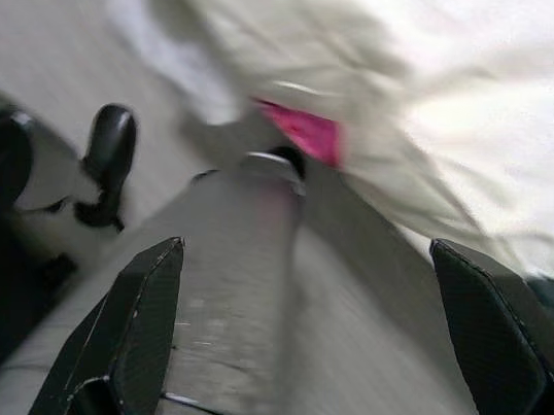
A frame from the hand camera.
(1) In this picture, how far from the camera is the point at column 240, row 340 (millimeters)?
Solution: 127 mm
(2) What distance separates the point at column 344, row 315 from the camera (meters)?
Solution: 0.671 m
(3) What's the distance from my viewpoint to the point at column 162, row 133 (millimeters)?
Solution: 638 mm
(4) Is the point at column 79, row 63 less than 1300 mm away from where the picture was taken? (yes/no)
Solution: Yes
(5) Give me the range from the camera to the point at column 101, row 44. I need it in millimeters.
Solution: 620 mm
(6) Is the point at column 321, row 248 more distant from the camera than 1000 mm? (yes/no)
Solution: No
